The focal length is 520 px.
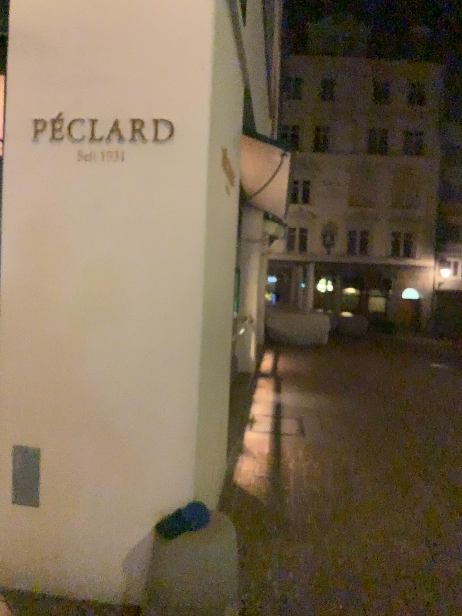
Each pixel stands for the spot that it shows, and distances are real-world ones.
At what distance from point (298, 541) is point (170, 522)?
124 centimetres

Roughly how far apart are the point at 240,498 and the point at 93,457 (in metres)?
1.57

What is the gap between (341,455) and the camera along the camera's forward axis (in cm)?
476

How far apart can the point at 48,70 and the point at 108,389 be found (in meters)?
1.53

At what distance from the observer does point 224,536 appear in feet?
7.65

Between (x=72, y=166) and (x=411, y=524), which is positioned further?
(x=411, y=524)

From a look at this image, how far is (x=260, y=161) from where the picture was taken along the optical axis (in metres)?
4.20

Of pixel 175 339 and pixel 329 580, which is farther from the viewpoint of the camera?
pixel 329 580

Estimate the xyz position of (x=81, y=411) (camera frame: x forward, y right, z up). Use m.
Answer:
(2.48, -0.71, -0.53)

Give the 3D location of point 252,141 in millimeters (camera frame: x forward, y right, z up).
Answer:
(3996, 173, 1223)

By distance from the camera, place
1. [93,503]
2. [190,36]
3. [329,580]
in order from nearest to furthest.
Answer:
1. [190,36]
2. [93,503]
3. [329,580]

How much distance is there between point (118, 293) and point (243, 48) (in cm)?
213

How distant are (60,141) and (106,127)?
9.3 inches

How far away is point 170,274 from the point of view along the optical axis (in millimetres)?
2385

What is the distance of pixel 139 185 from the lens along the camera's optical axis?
7.84 feet

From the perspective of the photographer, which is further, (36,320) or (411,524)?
(411,524)

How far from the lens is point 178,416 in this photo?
2.43 metres

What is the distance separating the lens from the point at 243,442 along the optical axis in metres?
4.82

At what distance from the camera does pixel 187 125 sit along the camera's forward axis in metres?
2.34

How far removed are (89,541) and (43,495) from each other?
1.02ft

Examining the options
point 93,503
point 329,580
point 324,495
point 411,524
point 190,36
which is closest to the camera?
point 190,36

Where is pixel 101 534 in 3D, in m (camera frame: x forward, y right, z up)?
(2.49, -0.62, -1.11)

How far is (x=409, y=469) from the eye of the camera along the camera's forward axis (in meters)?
4.64
